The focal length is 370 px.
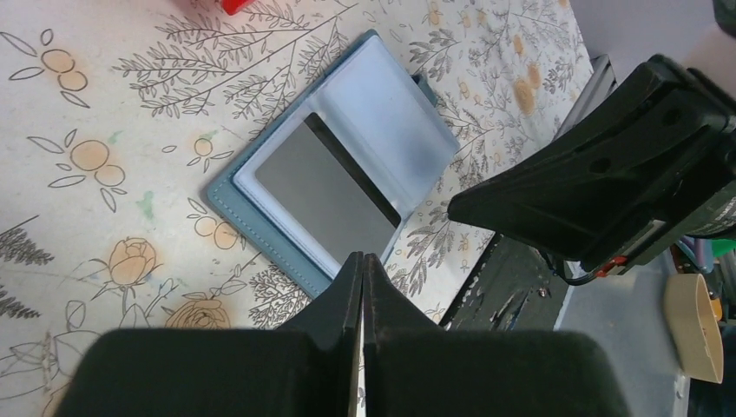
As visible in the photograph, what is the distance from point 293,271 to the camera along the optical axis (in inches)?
7.35

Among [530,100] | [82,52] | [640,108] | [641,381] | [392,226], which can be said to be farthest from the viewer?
[641,381]

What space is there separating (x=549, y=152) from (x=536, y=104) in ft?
0.762

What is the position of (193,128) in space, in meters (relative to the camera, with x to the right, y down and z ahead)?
(-0.081, -0.038, 0.169)

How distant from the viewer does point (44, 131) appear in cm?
13.5

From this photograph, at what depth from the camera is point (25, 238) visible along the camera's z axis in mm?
128

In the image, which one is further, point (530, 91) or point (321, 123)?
point (530, 91)

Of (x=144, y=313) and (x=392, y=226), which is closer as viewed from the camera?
(x=144, y=313)

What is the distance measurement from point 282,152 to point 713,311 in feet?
2.701

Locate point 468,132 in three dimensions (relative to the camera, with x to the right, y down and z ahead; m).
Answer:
(0.082, -0.066, 0.310)

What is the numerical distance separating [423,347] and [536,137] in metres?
0.408

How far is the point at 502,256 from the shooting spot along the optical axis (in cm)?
31.9

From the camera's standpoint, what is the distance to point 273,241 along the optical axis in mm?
181

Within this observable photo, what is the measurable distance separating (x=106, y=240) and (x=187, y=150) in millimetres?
49

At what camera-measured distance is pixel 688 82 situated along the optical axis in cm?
16.6

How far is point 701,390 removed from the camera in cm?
106.9

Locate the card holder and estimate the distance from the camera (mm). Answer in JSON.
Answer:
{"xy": [394, 114], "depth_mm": 234}

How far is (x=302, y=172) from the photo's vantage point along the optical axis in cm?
19.1
